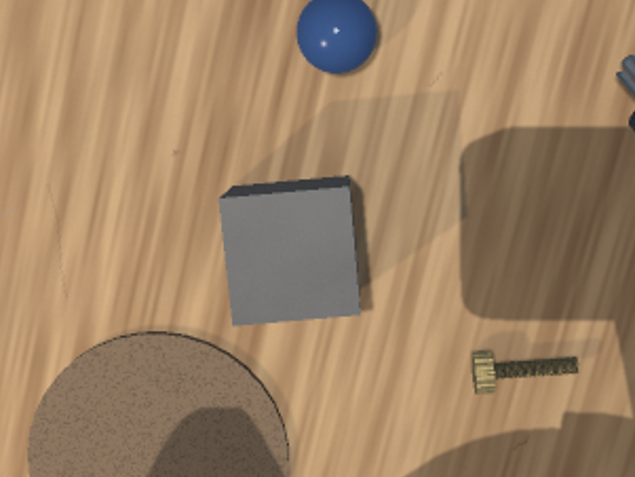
From the viewpoint of this photo, the coaster located at (159,456) is 35.9 cm away.
Point (587,313) sits 35.1 cm from the camera.
As far as I can tell, the ball located at (336,32) is 31.5 cm from the camera.
